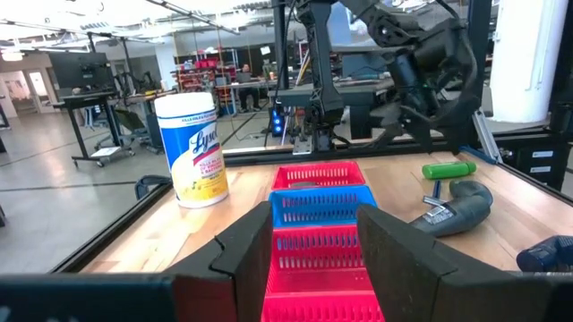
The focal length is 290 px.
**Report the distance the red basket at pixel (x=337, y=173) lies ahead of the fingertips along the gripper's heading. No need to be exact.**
For the fingertips to be even with the red basket at pixel (x=337, y=173), the arm must advance 0.32 meters.

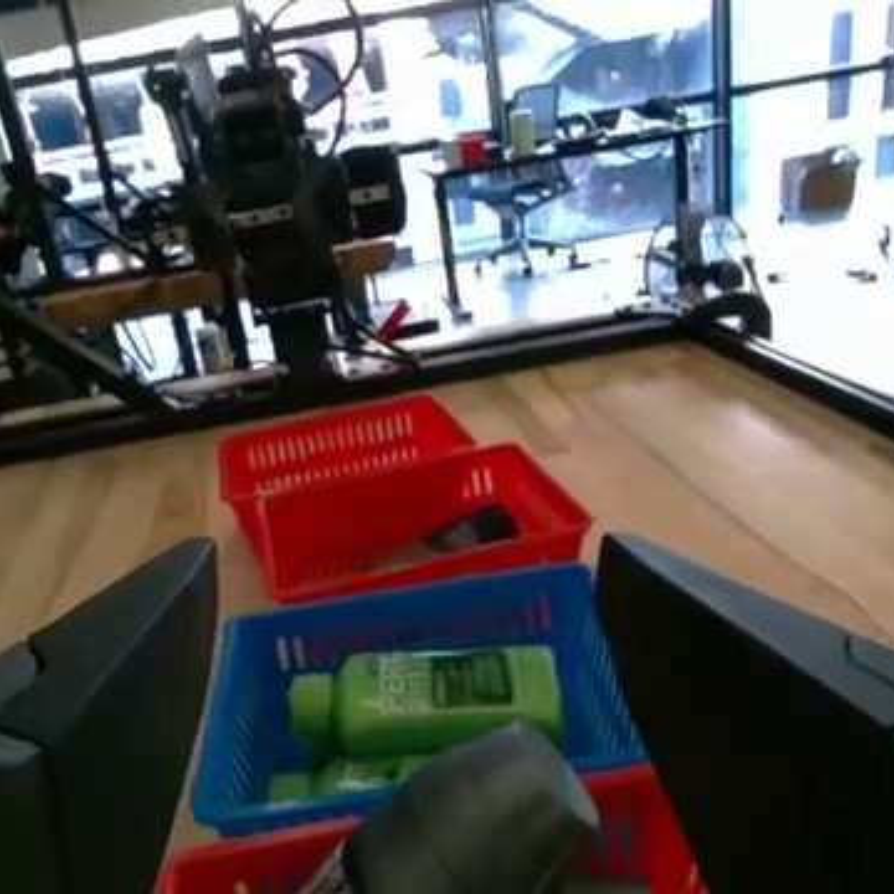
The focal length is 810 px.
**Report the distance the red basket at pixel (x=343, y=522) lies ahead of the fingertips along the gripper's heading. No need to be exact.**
For the fingertips to be even with the red basket at pixel (x=343, y=522), the arm must advance 0.32 meters.

